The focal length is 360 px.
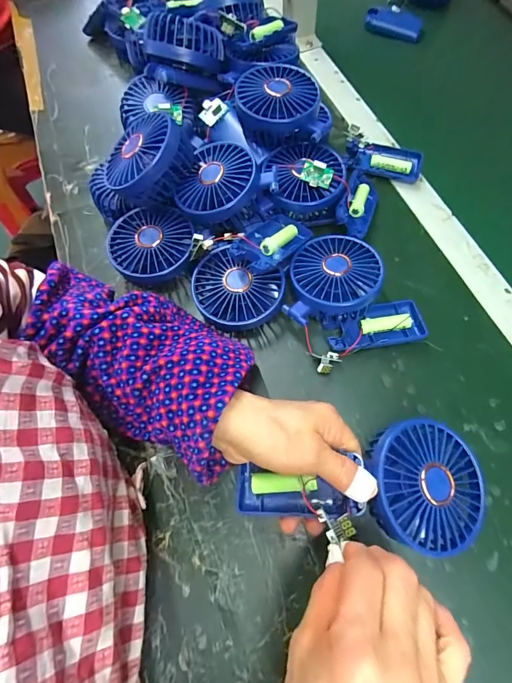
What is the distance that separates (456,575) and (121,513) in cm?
25.3

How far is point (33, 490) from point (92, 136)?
1.550 ft

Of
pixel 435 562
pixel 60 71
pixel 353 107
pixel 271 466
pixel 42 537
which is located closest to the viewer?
pixel 42 537

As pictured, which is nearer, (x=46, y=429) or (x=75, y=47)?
(x=46, y=429)

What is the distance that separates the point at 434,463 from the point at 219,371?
0.172m

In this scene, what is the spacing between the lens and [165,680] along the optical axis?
288mm

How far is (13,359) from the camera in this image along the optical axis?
0.202 metres

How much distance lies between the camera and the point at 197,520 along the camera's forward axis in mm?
316

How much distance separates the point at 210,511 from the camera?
1.040 ft

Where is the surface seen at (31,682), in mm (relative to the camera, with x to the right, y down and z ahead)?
(-91, 137, 174)

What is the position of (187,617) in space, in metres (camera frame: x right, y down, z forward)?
(-0.048, 0.200, 0.298)

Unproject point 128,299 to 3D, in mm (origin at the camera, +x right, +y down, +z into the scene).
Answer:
(-104, -39, 304)

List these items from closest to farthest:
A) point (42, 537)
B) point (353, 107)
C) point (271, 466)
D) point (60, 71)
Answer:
point (42, 537) < point (271, 466) < point (353, 107) < point (60, 71)

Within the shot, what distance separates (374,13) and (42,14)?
530 mm

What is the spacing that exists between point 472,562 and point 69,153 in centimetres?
59.7

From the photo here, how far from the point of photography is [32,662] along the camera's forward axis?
17.7cm

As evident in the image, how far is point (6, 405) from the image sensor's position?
0.197 metres

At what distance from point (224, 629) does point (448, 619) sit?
0.162 meters

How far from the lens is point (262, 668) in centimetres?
28.4

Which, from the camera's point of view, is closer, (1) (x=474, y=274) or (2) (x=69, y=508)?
(2) (x=69, y=508)

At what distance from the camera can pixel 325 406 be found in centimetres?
27.0

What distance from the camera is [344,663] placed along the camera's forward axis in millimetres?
178

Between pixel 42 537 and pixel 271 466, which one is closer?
pixel 42 537
